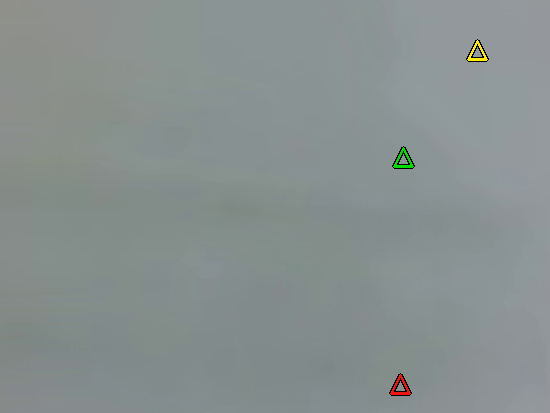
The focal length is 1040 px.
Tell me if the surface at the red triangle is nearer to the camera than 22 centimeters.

no

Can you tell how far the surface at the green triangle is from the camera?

55.3 centimeters

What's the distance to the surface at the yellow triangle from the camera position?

59.8 centimeters

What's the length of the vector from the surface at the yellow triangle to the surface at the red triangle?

21.1 centimeters

